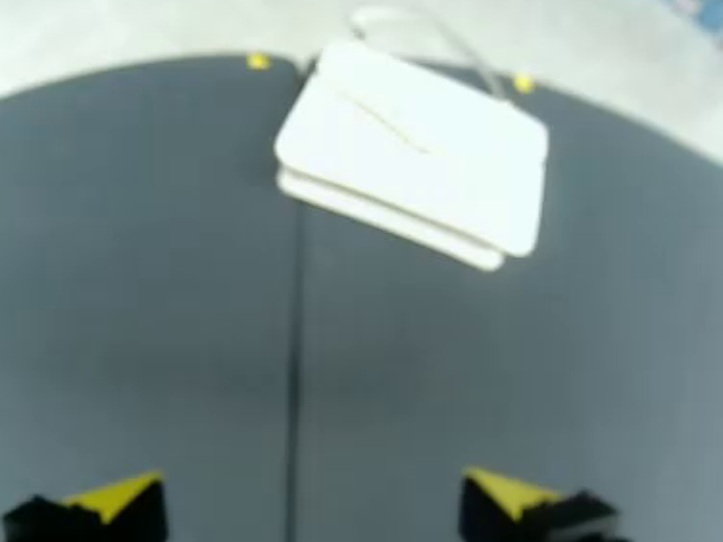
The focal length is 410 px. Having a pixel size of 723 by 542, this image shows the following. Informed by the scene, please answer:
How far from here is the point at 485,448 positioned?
324 millimetres

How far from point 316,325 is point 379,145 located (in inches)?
5.78

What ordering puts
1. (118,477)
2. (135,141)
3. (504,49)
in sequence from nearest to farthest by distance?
(118,477) → (135,141) → (504,49)

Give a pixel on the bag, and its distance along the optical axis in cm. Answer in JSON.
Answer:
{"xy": [418, 156], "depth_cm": 28.6}

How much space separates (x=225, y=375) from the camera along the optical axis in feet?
1.001

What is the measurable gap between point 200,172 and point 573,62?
1.436 feet

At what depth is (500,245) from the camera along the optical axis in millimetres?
287

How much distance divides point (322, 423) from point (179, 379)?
0.400 feet

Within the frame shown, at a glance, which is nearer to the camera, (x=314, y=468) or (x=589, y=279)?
(x=314, y=468)

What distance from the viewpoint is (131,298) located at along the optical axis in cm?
30.3

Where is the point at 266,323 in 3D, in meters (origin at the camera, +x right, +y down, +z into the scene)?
(-0.075, 0.041, 0.315)

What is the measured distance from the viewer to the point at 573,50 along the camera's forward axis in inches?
16.00

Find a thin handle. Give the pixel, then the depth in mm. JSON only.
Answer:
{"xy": [456, 39], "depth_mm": 382}

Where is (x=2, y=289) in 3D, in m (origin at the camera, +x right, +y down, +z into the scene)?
(-0.344, 0.004, 0.285)

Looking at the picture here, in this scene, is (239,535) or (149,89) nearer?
(239,535)

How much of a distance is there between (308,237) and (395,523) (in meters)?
0.256

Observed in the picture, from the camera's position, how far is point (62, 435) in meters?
0.275

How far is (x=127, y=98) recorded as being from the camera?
1.074ft

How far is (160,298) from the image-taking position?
1.006 feet
